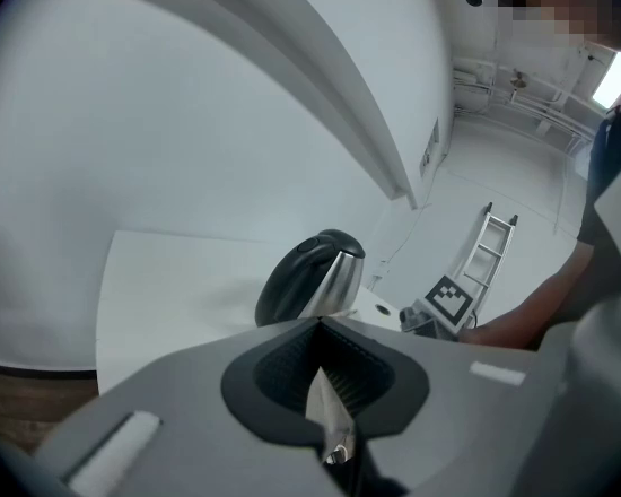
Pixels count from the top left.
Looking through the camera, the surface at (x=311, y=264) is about twenty-three centimetres away.
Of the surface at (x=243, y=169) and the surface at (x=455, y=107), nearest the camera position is the surface at (x=243, y=169).
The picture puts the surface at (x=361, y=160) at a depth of eighty-six centimetres.
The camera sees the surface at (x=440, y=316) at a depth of sixteen centimetres.
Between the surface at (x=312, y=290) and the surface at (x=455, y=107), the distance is two hundred seventy-eight centimetres.
